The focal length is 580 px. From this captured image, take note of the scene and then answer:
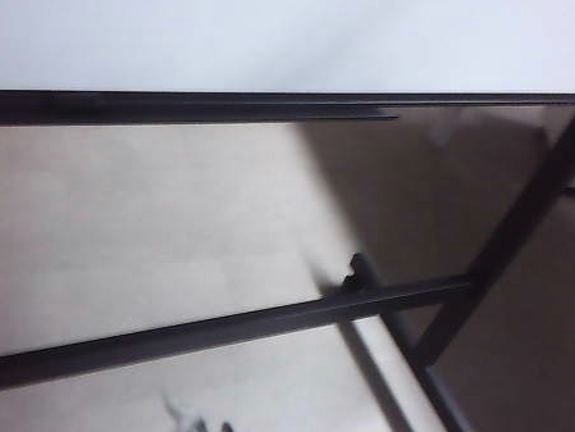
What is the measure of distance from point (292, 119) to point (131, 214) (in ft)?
3.172

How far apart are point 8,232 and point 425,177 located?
3.737ft

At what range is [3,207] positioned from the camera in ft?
4.272

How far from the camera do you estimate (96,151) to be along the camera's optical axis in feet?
4.970

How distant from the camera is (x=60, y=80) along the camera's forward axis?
418 mm

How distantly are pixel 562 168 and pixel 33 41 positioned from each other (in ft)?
2.137

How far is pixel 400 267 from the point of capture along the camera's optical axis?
1435 millimetres

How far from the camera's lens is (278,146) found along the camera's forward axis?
171.4 centimetres

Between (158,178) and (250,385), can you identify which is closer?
(250,385)

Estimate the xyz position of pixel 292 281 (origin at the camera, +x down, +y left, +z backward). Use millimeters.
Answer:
(150, -12, -1337)

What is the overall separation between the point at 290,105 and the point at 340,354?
2.557ft

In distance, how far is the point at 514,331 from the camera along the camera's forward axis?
4.365ft

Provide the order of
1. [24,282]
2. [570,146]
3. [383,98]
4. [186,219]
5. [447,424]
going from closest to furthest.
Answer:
[383,98], [570,146], [447,424], [24,282], [186,219]

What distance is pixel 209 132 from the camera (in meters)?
1.693

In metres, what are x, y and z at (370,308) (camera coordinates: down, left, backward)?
(0.135, -0.122, -0.859)

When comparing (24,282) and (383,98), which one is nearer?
(383,98)

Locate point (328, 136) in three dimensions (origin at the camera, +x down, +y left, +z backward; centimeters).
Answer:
(-24.7, -12.7, -180.5)

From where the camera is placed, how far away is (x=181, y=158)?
5.174 feet

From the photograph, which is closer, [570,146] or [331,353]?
[570,146]

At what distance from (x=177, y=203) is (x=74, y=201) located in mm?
242

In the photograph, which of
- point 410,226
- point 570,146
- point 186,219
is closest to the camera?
point 570,146

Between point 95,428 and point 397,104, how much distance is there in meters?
0.737

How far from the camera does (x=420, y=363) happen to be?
1.088 meters
